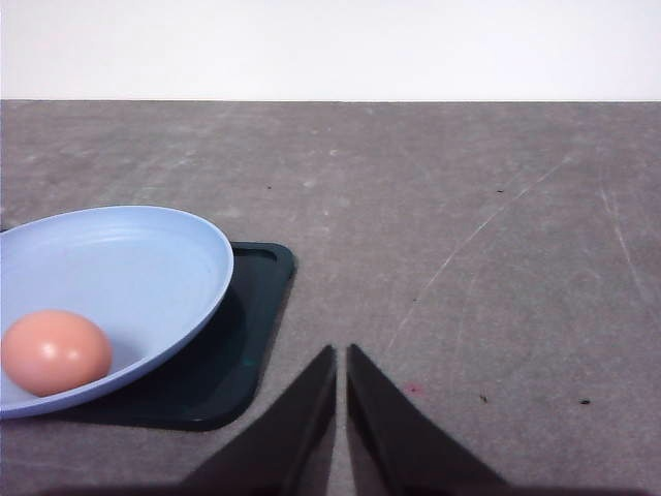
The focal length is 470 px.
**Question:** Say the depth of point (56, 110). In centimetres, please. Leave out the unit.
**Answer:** 68.6

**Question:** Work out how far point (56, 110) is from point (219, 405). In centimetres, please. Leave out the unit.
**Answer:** 63.2

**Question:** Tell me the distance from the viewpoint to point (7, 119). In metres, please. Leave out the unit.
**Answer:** 0.657

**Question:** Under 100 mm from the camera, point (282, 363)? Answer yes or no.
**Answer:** no

